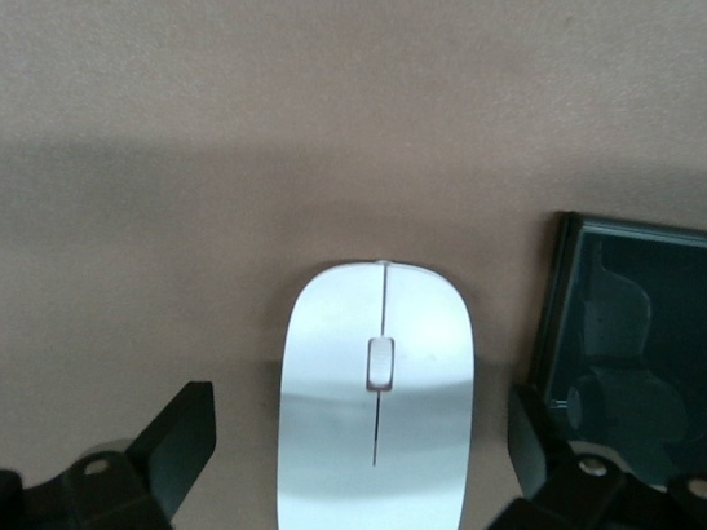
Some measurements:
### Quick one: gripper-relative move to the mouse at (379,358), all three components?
0.7 centimetres to the right; 2.8 centimetres up; 2.4 centimetres back

